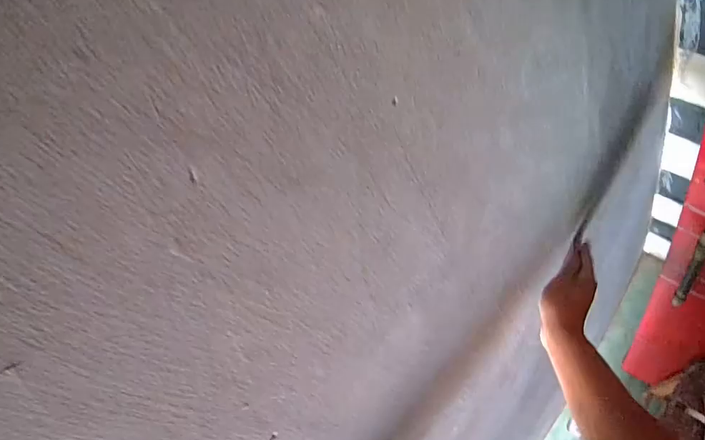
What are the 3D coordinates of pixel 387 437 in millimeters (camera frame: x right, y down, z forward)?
(26, 199, 370)

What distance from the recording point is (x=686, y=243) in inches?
16.36

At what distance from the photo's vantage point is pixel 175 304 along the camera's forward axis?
170 mm

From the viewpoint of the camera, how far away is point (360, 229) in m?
0.240

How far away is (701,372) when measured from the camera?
0.565 meters

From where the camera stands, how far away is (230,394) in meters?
0.210

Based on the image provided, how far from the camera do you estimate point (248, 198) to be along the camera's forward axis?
0.588 ft

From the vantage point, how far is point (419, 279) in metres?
0.302

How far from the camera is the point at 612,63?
16.44 inches

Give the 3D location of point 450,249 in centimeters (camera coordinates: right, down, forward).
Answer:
(7.1, 2.2, 31.7)

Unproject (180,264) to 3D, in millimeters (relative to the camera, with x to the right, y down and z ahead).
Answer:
(-70, 16, 166)

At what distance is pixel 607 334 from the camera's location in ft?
4.212
